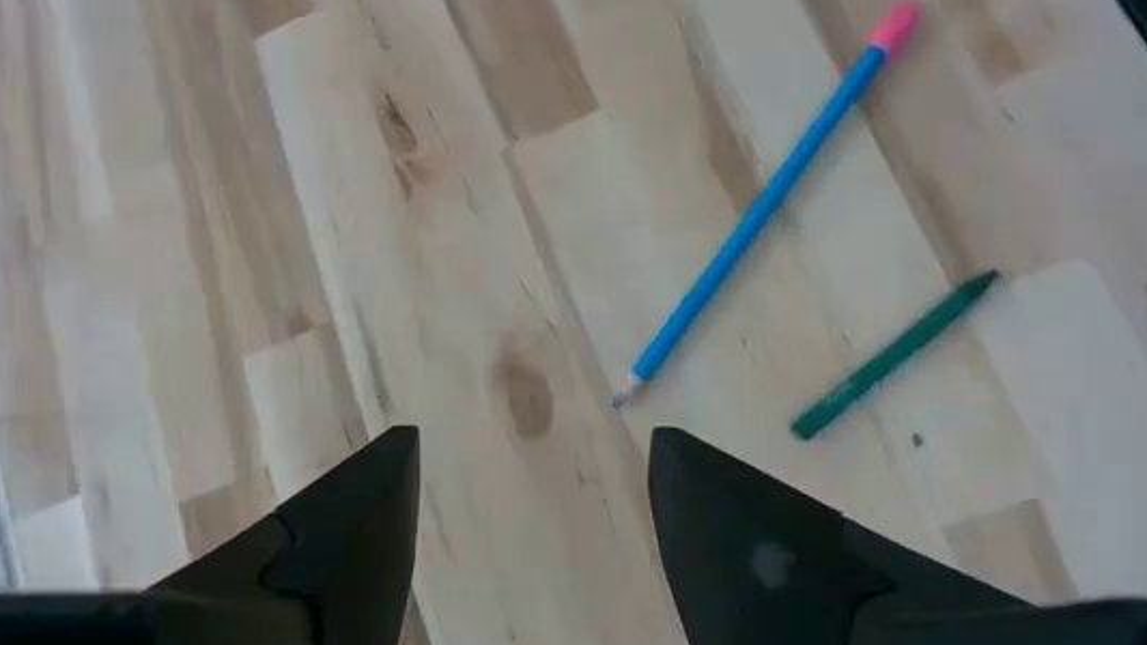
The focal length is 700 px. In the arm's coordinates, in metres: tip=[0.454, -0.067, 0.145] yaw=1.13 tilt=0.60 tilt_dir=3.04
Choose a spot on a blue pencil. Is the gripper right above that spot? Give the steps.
Blue pencil: pixel (896, 26)
Where the gripper would land: (608, 481)
Error right in the picture: about 0.114 m
Error up in the picture: about 0.164 m
Picture right, in the arm's axes = (cos(yaw), sin(yaw)) = (cos(1.13), sin(1.13)) = (0.427, 0.904)
Picture up, in the arm's axes = (-sin(yaw), cos(yaw)) = (-0.904, 0.427)
Move = error right * picture right + error up * picture up = 0.114 * (0.427, 0.904) + 0.164 * (-0.904, 0.427) = (-0.100, 0.173) m
Target = tip + move = (0.454, -0.067) + (-0.100, 0.173) = (0.354, 0.106) m
Distance to move = sqrt((-0.100)^2 + 0.173^2) = 0.200 m
Lined up (within 0.02 m)? 0.200 >= 0.02, so no
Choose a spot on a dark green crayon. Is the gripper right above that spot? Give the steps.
Dark green crayon: pixel (919, 334)
Where the gripper would land: (608, 481)
Error right in the picture: about 0.109 m
Error up in the picture: about 0.048 m
Picture right, in the arm's axes = (cos(yaw), sin(yaw)) = (cos(1.13), sin(1.13)) = (0.427, 0.904)
Picture up, in the arm's axes = (-sin(yaw), cos(yaw)) = (-0.904, 0.427)
Move = error right * picture right + error up * picture up = 0.109 * (0.427, 0.904) + 0.048 * (-0.904, 0.427) = (0.003, 0.119) m
Target = tip + move = (0.454, -0.067) + (0.003, 0.119) = (0.457, 0.052) m
Distance to move = sqrt(0.003^2 + 0.119^2) = 0.119 m
Lined up (within 0.02 m)? 0.119 >= 0.02, so no
